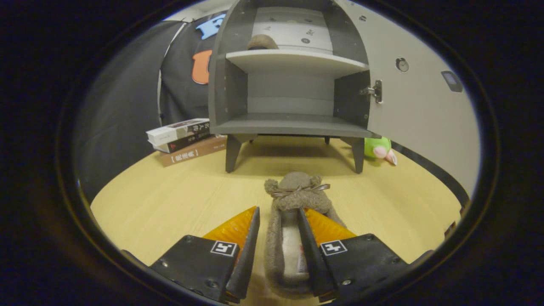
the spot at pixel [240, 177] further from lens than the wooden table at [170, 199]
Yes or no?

yes

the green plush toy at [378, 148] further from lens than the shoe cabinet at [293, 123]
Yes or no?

yes

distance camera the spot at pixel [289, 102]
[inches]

about 18.7 in

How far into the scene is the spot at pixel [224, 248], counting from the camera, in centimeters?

about 6.5 cm

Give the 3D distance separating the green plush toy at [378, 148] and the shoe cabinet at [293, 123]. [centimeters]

about 30.1 cm

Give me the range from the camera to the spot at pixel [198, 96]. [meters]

about 0.640 m

